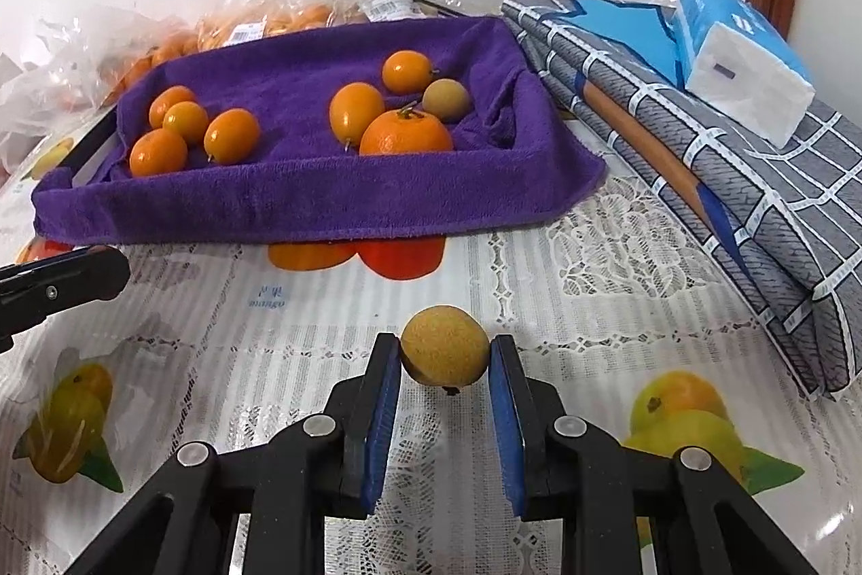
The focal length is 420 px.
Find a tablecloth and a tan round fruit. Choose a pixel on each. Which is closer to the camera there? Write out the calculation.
Tablecloth: pixel (301, 334), depth ≈ 15.3 cm
Tan round fruit: pixel (445, 345), depth ≈ 11.0 cm
Comparison: 11.0 < 15.3
Closer to the camera: tan round fruit
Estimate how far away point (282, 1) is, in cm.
38.3
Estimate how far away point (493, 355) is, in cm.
11.1
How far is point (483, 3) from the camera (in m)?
0.35
